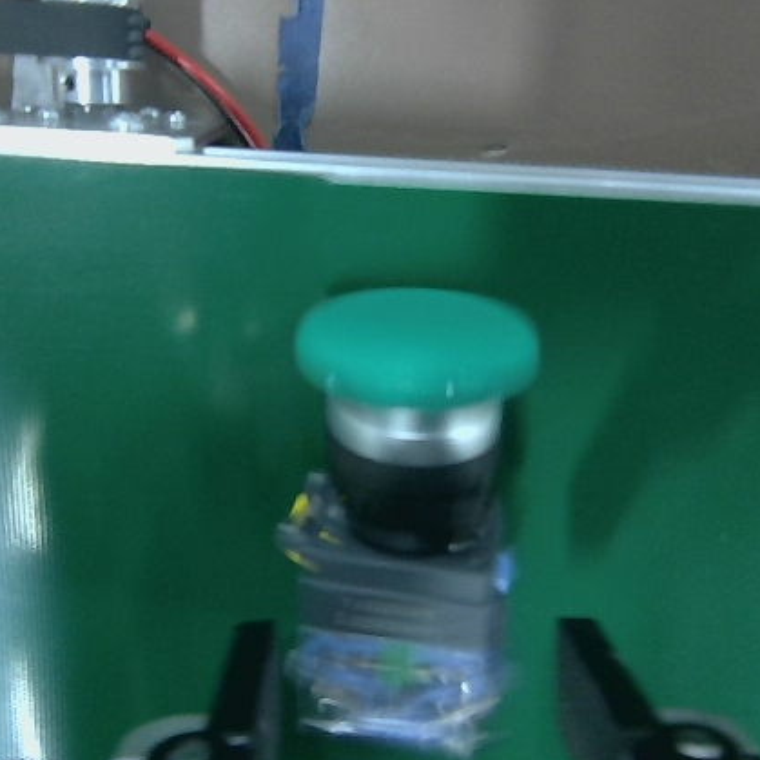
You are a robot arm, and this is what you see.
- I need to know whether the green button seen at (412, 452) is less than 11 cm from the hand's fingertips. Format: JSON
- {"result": true}
